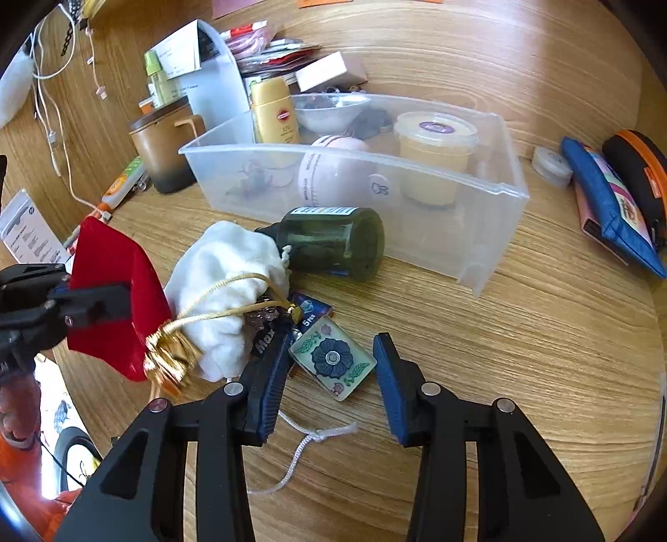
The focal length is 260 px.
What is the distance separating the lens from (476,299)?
0.473 feet

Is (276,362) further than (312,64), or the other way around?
(312,64)

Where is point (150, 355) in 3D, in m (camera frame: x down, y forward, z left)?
(0.036, 0.092, 0.081)

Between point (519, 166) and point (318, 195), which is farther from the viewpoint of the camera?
point (318, 195)

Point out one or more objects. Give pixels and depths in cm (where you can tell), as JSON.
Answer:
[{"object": "clear bin", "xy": [492, 254]}, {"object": "flower tile", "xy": [332, 359], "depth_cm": 11.2}]

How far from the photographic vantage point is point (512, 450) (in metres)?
0.044

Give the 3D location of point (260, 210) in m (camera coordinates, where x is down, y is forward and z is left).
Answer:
(-0.055, 0.202, 0.057)

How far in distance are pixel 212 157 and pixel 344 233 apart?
129mm

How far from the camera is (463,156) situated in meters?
0.150

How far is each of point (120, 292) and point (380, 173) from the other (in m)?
0.141

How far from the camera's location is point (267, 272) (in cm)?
12.3

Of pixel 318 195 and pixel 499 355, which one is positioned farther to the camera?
pixel 318 195

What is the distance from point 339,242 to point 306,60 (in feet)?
1.076

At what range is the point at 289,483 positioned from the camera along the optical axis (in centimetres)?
9.2

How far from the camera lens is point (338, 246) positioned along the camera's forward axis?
12.7 centimetres

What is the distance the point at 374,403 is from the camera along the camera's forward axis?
0.377 feet

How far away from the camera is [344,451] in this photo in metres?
0.101
